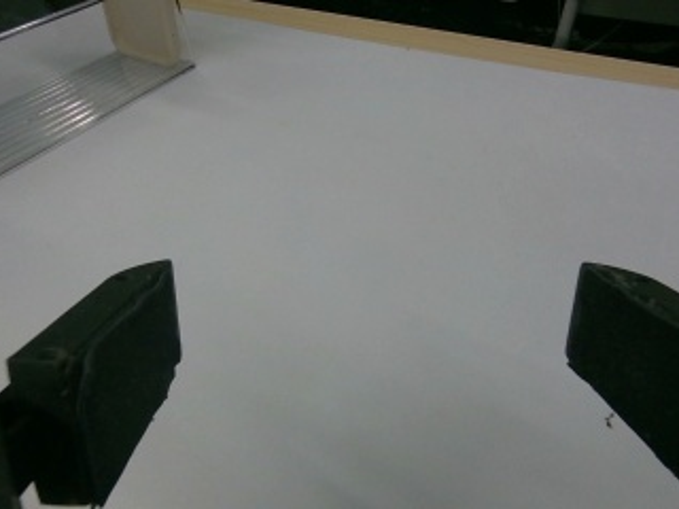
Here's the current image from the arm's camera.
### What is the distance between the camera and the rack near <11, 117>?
34 centimeters.

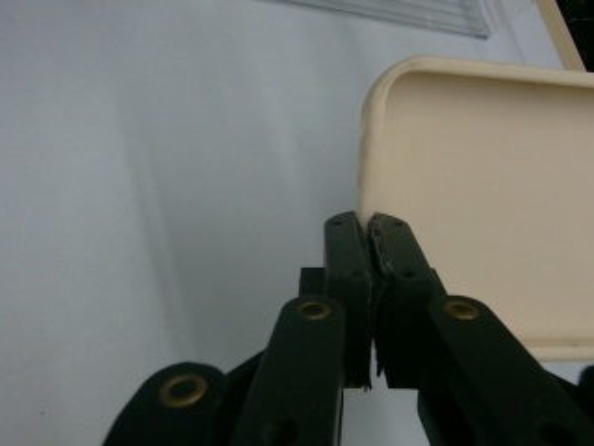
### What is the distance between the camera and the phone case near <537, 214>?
10 centimeters.

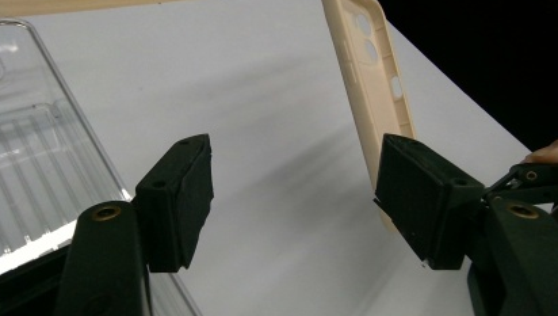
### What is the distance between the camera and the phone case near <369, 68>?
22 centimeters.

